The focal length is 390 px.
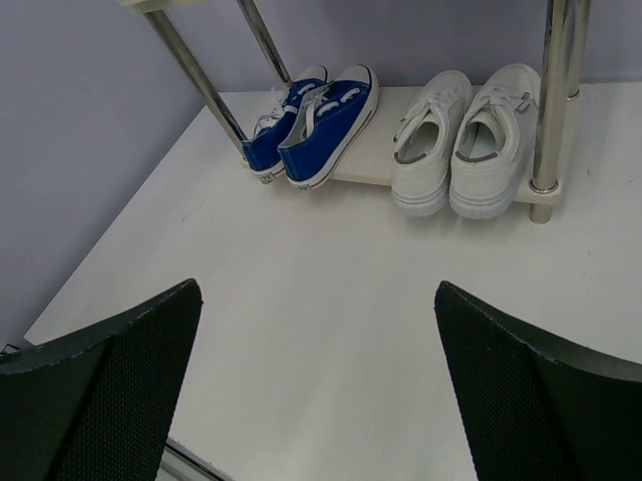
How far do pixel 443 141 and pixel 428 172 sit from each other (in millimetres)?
41

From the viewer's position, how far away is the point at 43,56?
720 millimetres

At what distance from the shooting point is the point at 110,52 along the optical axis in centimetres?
81.9

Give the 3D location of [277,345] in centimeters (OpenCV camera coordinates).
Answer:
(-6.0, 14.1, 52.6)

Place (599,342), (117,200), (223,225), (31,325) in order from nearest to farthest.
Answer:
(599,342), (223,225), (31,325), (117,200)

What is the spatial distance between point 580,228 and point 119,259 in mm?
749

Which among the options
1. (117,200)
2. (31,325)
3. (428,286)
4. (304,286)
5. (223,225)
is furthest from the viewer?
(117,200)

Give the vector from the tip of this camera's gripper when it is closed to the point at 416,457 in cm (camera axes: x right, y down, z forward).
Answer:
(10.0, 20.5, 25.0)

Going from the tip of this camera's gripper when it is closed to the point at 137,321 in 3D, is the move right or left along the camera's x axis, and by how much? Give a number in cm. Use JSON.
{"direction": "left", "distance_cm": 4.4}

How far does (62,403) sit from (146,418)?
1.47 inches

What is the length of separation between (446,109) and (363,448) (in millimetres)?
397

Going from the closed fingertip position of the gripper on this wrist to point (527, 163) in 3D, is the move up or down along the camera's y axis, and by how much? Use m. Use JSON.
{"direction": "up", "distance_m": 0.109}

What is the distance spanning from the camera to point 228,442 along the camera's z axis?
47.6cm

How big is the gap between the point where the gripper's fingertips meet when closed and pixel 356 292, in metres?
0.39

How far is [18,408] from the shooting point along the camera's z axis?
0.198 feet

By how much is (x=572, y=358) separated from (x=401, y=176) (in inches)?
15.34

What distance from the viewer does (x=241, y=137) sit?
0.65 metres

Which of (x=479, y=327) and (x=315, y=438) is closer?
(x=479, y=327)

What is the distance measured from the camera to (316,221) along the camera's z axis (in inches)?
24.45

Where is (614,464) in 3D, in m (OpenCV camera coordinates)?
(0.046, 0.035, 0.062)

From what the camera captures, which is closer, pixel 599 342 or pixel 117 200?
pixel 599 342

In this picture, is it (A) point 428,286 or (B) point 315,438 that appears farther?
(A) point 428,286

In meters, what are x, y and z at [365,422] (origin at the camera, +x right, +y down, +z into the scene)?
(0.048, 0.203, 0.435)

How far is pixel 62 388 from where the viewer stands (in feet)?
0.23

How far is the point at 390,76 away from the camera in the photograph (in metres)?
0.76

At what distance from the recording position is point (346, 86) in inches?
24.56

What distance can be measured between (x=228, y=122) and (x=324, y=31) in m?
0.29
